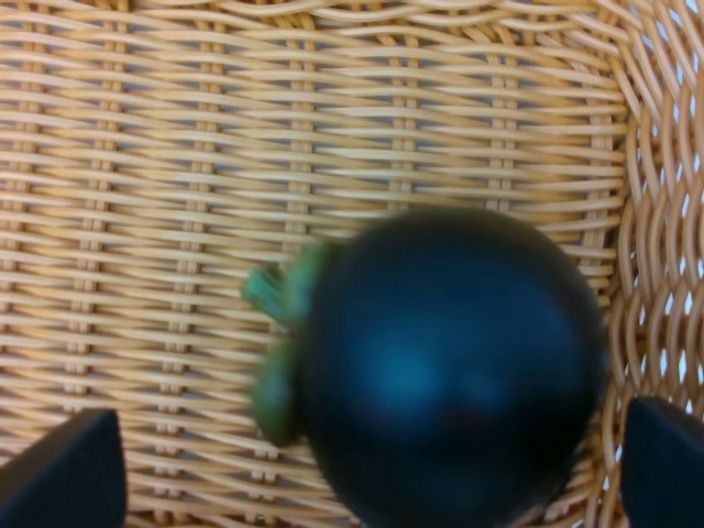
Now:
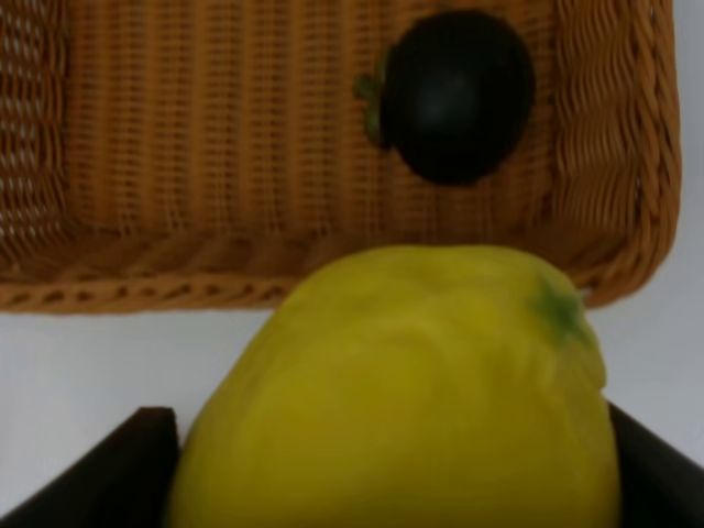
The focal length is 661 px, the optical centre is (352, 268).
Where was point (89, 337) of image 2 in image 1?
out of view
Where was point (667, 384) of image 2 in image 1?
out of view
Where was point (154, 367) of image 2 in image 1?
out of view
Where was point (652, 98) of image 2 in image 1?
out of view
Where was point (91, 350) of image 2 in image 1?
out of view
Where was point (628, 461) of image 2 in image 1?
on the gripper
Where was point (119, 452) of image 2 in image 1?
on the gripper
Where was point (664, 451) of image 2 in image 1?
on the gripper
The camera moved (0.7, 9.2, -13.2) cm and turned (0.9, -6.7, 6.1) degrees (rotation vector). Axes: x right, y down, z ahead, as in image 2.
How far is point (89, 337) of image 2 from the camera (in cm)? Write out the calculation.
Match in image 1: out of view, so can't triangulate
Estimated depth ≈ 32.6 cm
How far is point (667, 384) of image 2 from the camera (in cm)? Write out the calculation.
Match in image 1: out of view, so can't triangulate
Estimated depth ≈ 29.9 cm
